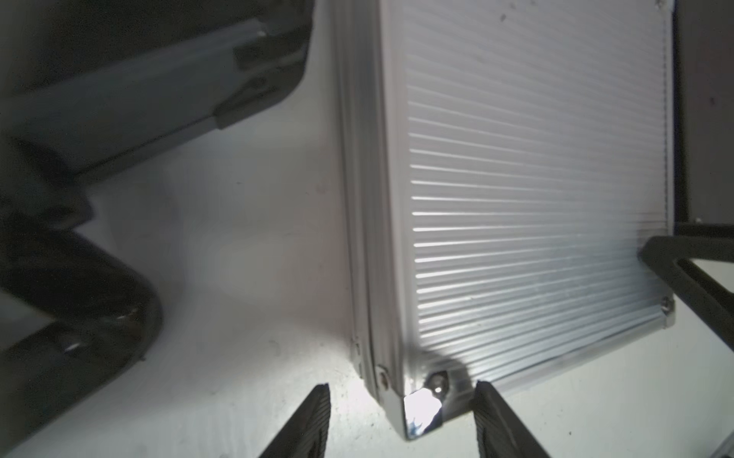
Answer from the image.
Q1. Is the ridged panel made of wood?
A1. No, the ridged panel looks metallic rather than wooden.

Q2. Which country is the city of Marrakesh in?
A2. Morocco

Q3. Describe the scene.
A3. A metallic case-like object with a ridged face and shiny edges stands on a pale surface. Dark objects sit to the left, and another dark piece is at the right. Two dark gripper fingertips show at the bottom edge.

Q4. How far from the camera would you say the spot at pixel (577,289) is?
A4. 12.2 cm

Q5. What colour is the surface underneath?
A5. Pale grey or white

